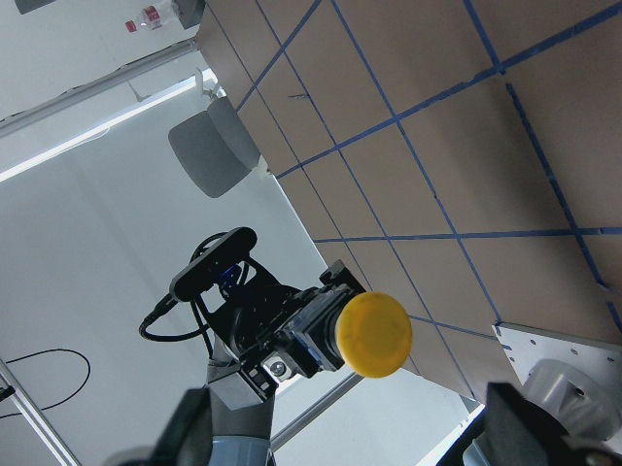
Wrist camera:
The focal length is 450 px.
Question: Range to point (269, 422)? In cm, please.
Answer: 49.2 centimeters

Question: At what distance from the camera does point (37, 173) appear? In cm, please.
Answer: 222.0 centimeters

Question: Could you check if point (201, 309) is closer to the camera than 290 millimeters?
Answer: Nope

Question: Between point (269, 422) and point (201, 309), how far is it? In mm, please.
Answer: 174 millimeters

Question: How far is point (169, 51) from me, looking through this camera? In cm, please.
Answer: 140.8 centimeters

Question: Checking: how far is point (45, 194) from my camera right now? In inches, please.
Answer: 87.9 inches

